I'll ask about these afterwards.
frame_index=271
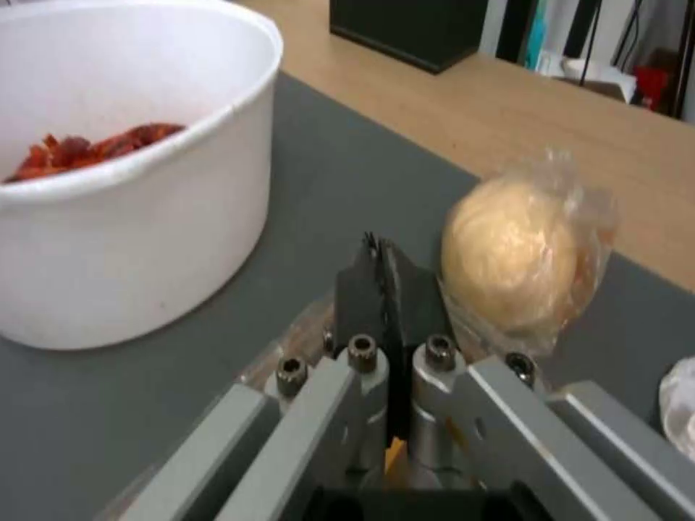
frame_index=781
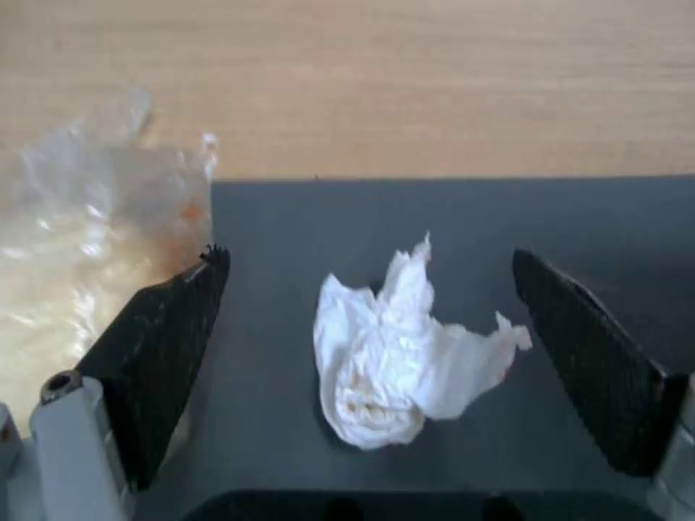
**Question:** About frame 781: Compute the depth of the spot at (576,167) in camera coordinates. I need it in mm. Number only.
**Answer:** 265

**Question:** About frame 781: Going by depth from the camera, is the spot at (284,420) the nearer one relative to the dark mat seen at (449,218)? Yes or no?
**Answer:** yes

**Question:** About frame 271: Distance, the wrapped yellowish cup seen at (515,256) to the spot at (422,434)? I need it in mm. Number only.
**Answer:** 124

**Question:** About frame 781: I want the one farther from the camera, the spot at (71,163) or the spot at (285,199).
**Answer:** spot at (285,199)

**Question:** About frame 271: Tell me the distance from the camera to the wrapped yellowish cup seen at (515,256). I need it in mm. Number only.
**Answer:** 188

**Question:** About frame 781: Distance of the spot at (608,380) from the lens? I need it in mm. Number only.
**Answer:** 84

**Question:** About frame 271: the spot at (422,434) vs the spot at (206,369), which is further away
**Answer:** spot at (206,369)

